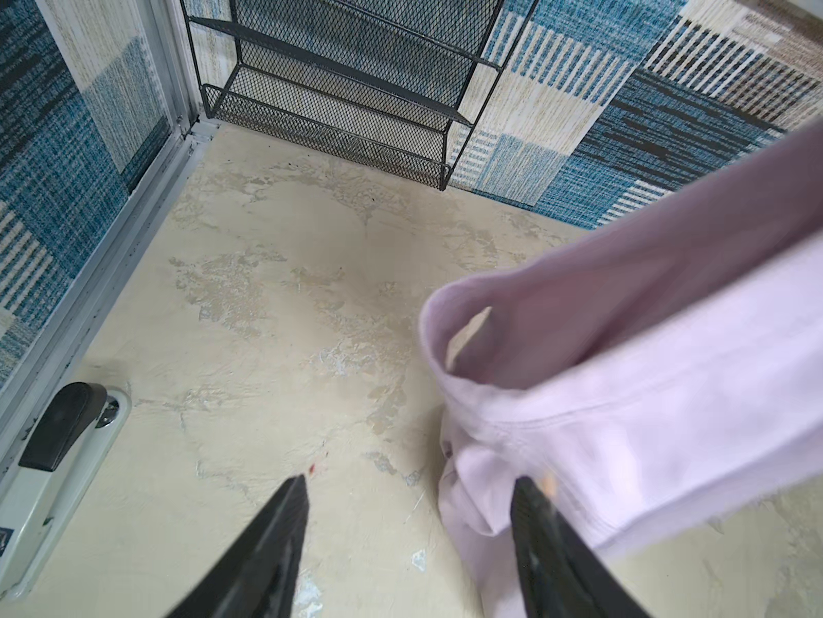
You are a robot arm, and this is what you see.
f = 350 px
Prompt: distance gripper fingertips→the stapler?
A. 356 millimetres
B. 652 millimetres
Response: A

